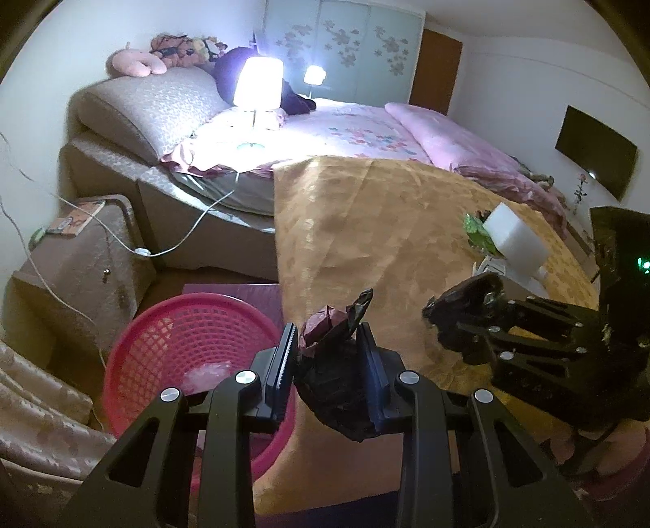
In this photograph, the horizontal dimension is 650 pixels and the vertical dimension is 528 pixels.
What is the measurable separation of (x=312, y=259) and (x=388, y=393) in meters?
0.17

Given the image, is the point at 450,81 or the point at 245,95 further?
the point at 450,81

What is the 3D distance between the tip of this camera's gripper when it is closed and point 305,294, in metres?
0.08

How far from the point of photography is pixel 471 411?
60mm

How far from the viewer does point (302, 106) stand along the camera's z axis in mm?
1349

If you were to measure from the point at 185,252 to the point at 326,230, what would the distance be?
81.4 cm

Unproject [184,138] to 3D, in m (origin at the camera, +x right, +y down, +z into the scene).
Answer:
(-0.575, -0.540, 0.808)

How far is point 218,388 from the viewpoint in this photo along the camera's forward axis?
0.230ft

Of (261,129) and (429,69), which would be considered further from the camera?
(429,69)

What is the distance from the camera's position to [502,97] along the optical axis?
2018mm

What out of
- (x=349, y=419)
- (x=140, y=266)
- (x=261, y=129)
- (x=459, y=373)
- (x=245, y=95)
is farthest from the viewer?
(x=261, y=129)

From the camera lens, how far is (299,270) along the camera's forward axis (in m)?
0.23

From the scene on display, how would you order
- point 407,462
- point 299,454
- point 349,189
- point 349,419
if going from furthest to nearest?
point 349,189 > point 299,454 > point 349,419 > point 407,462

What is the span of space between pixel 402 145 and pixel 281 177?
92.7 cm

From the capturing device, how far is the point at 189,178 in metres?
0.73

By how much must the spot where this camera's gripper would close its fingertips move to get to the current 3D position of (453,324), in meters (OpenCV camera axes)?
(0.086, 0.001, 0.018)

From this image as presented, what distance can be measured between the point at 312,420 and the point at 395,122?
6.011ft

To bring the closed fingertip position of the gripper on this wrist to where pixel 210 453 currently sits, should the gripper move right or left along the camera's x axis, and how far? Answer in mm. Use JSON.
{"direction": "left", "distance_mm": 28}

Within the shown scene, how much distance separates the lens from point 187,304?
25.2 centimetres

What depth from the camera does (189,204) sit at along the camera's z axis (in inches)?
28.59

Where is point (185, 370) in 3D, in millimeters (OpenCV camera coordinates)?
(-193, 138, 288)

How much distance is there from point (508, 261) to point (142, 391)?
0.44 meters

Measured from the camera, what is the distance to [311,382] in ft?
0.33

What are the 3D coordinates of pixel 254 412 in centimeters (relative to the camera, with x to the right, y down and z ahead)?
(-2.2, 4.4, 6.6)

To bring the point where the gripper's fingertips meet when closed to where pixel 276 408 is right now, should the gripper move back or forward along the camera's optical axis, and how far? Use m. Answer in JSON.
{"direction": "back", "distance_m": 0.060}

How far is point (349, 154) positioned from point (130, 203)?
32.79 inches

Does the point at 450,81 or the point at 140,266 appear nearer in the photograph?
the point at 140,266
